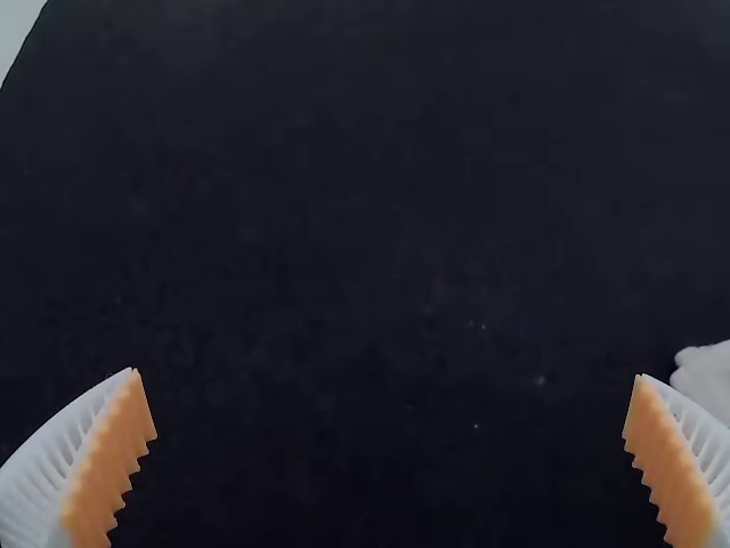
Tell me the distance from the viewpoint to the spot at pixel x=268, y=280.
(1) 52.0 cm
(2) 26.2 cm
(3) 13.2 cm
(2) 26.2 cm
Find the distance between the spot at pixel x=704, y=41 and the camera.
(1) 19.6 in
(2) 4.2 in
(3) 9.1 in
(1) 19.6 in
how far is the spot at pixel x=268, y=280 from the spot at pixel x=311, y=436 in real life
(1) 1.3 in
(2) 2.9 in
(2) 2.9 in
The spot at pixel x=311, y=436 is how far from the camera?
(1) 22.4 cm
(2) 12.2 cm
(1) 22.4 cm
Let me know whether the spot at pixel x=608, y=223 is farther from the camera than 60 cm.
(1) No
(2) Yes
(1) No
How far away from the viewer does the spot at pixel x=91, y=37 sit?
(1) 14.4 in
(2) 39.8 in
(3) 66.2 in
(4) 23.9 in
(1) 14.4 in
